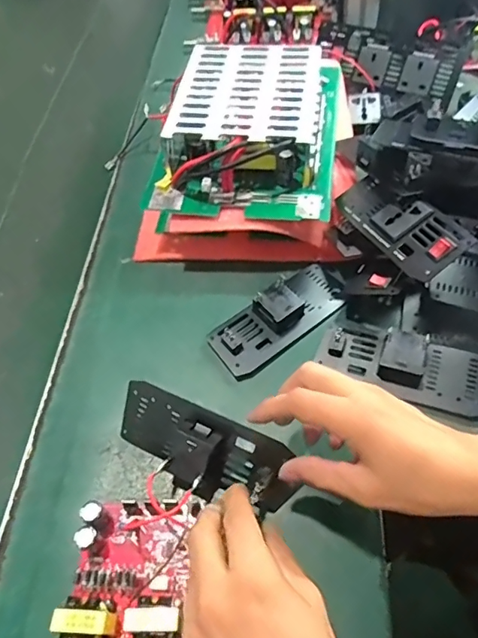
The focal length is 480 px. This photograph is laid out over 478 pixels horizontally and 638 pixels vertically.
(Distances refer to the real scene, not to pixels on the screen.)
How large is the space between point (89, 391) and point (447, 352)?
31.1cm

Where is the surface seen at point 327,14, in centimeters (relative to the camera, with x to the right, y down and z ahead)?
(14.0, -48.1, 75.3)

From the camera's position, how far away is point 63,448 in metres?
0.392

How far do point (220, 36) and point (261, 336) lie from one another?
1.751ft

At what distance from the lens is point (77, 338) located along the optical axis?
18.02 inches

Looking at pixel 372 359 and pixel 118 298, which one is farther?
pixel 118 298

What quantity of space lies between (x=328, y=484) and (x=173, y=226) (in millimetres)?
277

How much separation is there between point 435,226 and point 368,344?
11.4cm

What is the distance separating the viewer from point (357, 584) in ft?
1.092

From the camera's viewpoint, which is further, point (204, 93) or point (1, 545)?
point (204, 93)

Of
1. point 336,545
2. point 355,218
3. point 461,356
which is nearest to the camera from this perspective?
point 336,545

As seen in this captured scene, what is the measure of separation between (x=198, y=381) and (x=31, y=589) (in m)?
0.197

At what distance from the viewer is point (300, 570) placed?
11.28 inches

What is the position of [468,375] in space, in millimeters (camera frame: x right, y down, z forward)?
(190, 46, 395)

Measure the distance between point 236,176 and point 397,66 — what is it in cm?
29.5

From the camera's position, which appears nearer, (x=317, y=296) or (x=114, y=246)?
(x=317, y=296)

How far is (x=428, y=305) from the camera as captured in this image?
0.434m

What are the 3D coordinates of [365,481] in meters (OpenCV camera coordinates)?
(0.077, 0.099, 0.289)

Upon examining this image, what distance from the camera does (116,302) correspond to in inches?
18.99

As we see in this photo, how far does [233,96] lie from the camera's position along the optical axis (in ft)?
1.521

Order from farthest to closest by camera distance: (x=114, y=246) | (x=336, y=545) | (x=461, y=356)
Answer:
(x=114, y=246) → (x=461, y=356) → (x=336, y=545)

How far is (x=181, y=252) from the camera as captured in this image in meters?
0.503

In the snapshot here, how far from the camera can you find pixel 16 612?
0.335 m
